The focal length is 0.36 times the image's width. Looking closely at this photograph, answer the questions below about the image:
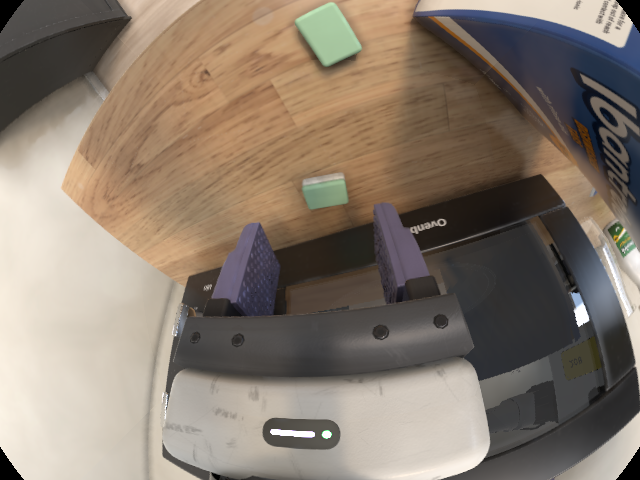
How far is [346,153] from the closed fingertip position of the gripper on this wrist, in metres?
0.08

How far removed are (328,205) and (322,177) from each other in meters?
0.03

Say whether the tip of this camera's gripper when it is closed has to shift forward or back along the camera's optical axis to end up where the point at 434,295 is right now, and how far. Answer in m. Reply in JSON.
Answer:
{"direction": "back", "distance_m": 0.063}

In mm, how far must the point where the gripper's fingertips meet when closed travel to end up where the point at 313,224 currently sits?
106

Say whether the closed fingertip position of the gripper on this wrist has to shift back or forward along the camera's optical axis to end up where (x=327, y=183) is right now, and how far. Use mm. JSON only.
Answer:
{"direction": "forward", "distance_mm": 47}

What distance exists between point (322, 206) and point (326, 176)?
2.7 centimetres

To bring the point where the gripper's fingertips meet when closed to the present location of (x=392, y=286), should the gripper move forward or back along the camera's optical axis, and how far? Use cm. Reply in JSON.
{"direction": "back", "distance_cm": 4.8}

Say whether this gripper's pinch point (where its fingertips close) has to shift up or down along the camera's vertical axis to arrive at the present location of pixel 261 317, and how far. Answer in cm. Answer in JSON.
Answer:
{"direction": "down", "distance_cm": 2.6}

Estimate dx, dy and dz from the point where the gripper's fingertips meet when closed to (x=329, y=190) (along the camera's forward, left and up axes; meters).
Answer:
(0.051, -0.007, 0.039)

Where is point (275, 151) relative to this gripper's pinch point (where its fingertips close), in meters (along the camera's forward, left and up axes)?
(0.037, 0.036, 0.068)

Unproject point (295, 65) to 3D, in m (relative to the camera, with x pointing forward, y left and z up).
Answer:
(0.116, 0.016, 0.111)

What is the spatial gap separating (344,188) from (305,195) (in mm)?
32

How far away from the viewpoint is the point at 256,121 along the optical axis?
14.7cm

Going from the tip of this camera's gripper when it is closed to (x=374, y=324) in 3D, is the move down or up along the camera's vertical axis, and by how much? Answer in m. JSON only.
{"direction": "down", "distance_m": 0.025}

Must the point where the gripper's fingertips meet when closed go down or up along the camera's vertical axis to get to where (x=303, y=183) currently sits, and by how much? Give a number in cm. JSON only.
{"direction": "up", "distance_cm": 4.6}

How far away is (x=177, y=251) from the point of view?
0.27 metres

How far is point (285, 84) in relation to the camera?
126 millimetres

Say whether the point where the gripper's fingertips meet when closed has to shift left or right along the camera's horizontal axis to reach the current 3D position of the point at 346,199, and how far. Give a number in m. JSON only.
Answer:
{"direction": "right", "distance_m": 0.021}

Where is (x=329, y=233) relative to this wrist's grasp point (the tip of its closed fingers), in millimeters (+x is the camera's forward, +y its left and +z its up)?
(116, -9, 6)

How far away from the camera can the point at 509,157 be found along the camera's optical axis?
0.16 m
